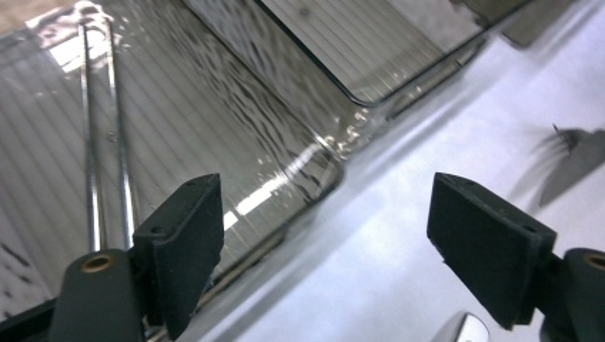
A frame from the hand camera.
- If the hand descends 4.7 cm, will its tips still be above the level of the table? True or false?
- true
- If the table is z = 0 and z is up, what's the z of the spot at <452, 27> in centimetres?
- 2.3 cm
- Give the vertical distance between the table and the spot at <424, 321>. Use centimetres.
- 0.0 cm
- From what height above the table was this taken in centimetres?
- 19.9 cm
